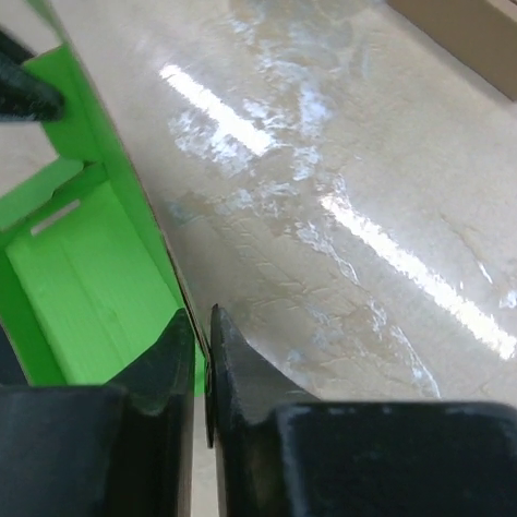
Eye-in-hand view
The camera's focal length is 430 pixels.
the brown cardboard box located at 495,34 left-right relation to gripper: right
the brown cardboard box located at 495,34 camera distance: 19.5 centimetres
